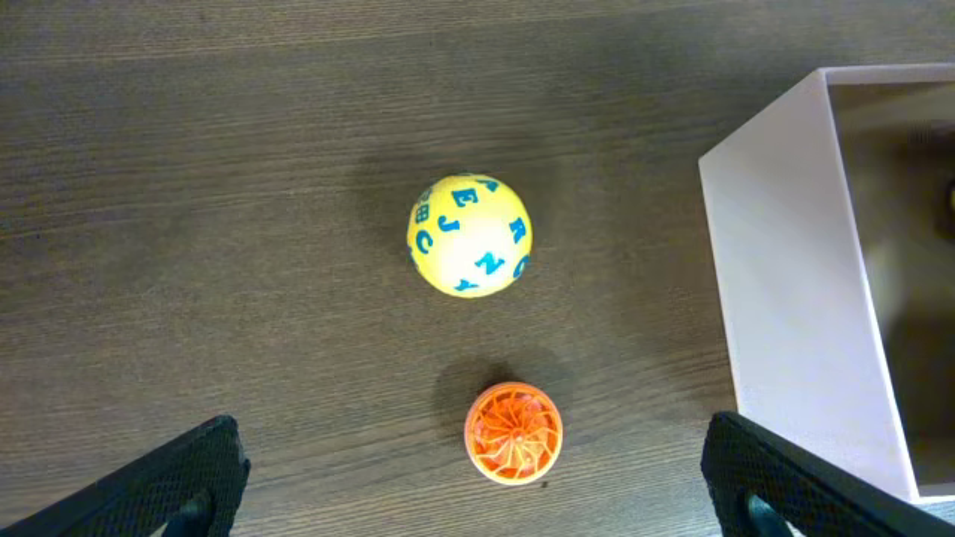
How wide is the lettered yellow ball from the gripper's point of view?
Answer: I'd say 6.3 cm.
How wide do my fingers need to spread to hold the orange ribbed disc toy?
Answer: Probably around 5.1 cm.
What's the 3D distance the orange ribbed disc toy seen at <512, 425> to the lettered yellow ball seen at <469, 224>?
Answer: 10.6 cm or so.
